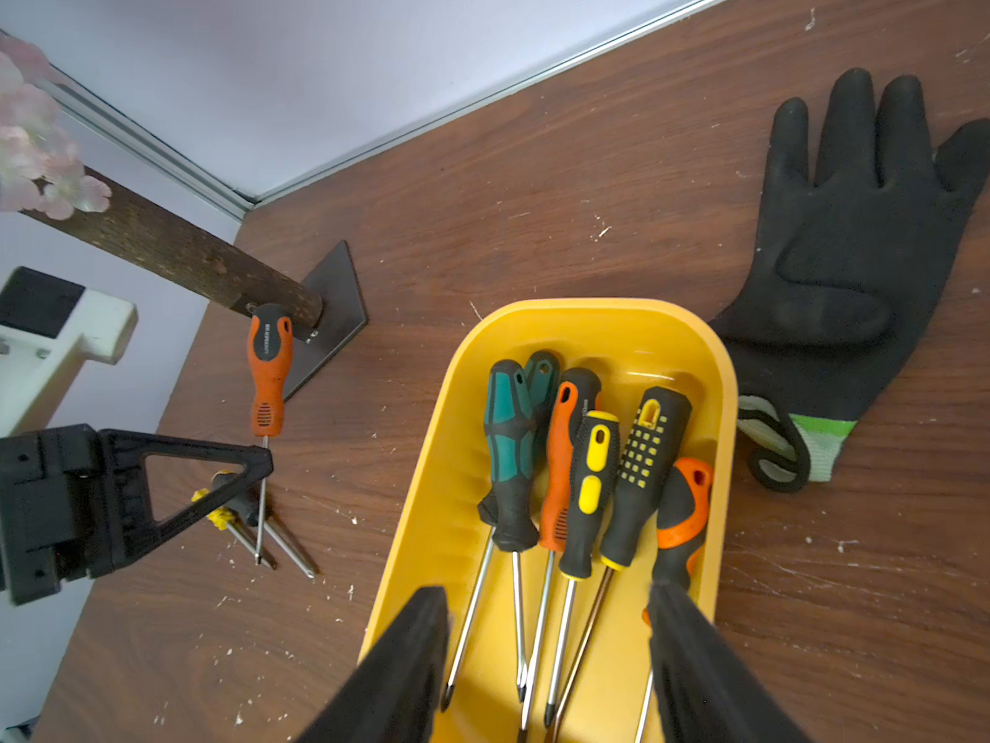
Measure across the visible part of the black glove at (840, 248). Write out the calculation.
Actual span ≈ 22.8 cm
Edge pixels: (751, 471), (910, 75)
Apparent span = √((910 − 751)² + (471 − 75)²) = 427 px
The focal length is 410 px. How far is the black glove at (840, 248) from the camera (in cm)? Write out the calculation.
Distance from the camera = focal length × actual span ÷ apparent span = 410 × 22.8 ÷ 427 = 21.9 cm
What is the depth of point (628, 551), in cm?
22.2
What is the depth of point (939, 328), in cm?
20.3
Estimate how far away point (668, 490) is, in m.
0.216
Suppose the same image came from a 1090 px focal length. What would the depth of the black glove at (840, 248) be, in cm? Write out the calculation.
Distance from the camera = focal length × actual span ÷ apparent span = 1090 × 22.8 ÷ 427 = 58.2 cm
